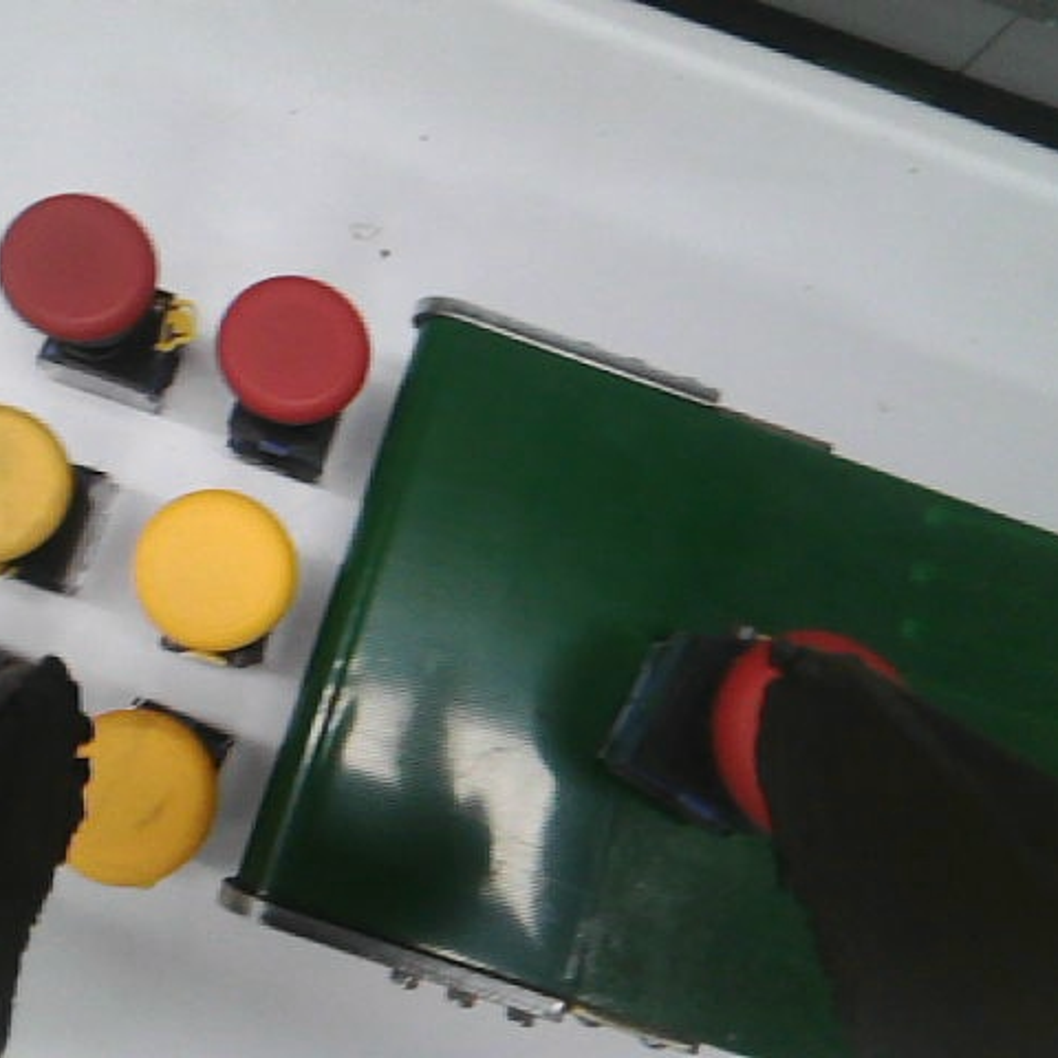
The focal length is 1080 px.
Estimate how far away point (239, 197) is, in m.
0.351
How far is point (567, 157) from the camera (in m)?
0.368
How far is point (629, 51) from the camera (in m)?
0.379
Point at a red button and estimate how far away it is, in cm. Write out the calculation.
Pixel: (294, 342)
Edges: (260, 282), (327, 416)
Size in pixels = √((327 - 260)² + (416 - 282)²) = 150 px
Real size ≈ 3.7 cm
Distance = focal length · real size / size in pixels = 1080 · 3.7 / 150 = 26.6 cm
